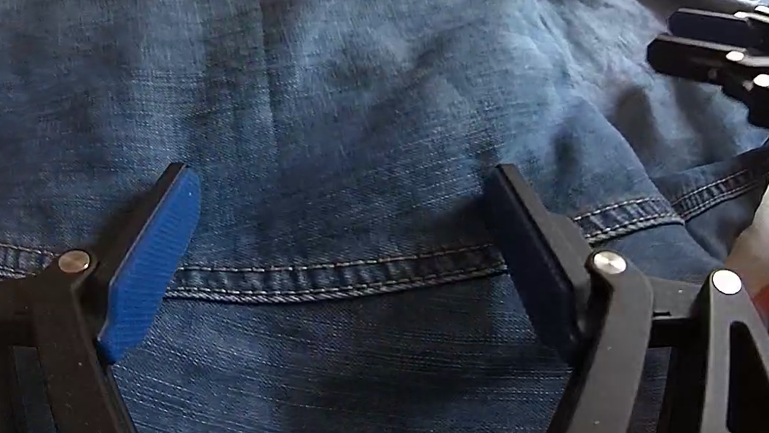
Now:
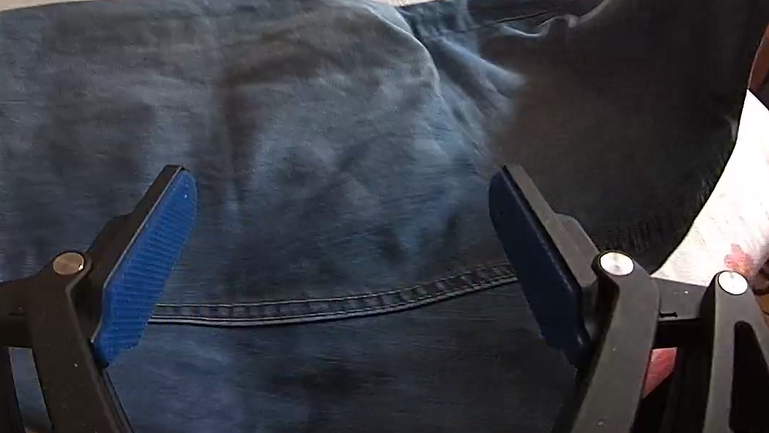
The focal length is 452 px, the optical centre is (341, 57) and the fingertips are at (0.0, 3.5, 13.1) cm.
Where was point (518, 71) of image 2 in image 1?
out of view
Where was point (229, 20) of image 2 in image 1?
out of view
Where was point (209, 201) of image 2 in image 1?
[230, 105]
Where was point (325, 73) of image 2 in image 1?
out of view
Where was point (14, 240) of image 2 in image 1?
out of view
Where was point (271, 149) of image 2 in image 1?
[322, 35]
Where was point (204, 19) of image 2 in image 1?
out of view
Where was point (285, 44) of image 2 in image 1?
out of view
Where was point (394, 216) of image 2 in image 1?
[496, 131]
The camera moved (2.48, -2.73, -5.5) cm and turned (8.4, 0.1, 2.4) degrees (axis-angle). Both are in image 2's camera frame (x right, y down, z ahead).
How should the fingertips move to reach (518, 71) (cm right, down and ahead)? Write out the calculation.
Same point in image 1: out of view, so can't triangulate
Depth ≈ 25.3 cm
Right of the camera ≈ 10.5 cm
Down from the camera ≈ 0.8 cm
From the fingertips = (right, down, depth) - fingertips = (10.5, 0.8, 25.3) - (0.0, 3.5, 13.1) = (10.5, -2.7, 12.2) cm
Is that point where the fingertips would close? no
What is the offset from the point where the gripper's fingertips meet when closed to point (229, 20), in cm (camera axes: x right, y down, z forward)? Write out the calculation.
Same point in image 1: out of view, so can't triangulate
Depth ≈ 24.3 cm
Right of the camera = (x - centre x) * depth / focal length = (229 - 341) * 24.3 / 452 = -6.0 cm
Down from the camera = (y - centre y) * depth / focal length = (20 - 57) * 24.3 / 452 = -2.0 cm
From the fingertips = (right, down, depth) - fingertips = (-6.0, -2.0, 24.3) - (0.0, 3.5, 13.1) = (-6.0, -5.5, 11.2) cm
Is that point where the fingertips would close? no
